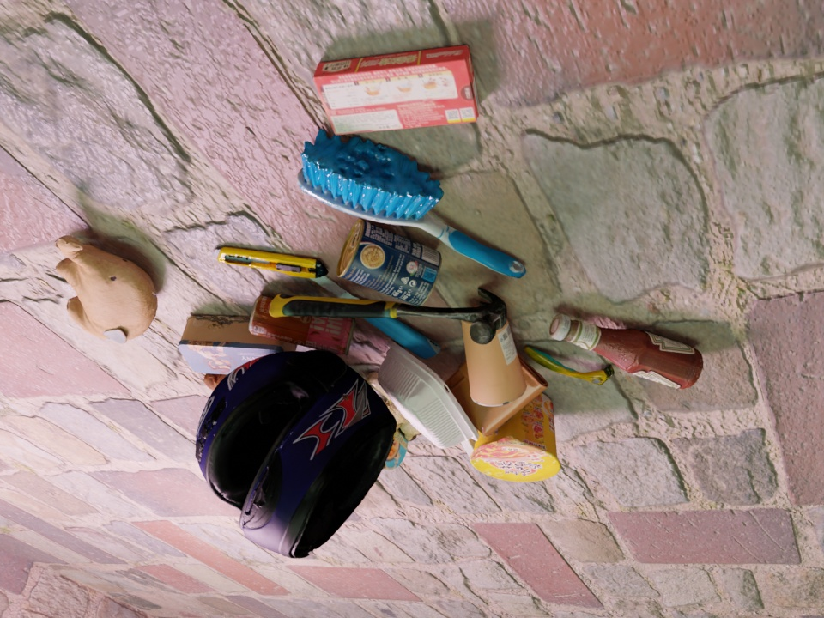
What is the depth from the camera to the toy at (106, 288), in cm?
110.9
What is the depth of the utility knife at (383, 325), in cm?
111.2
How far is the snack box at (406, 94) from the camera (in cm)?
77.5
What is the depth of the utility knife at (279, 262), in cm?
105.4
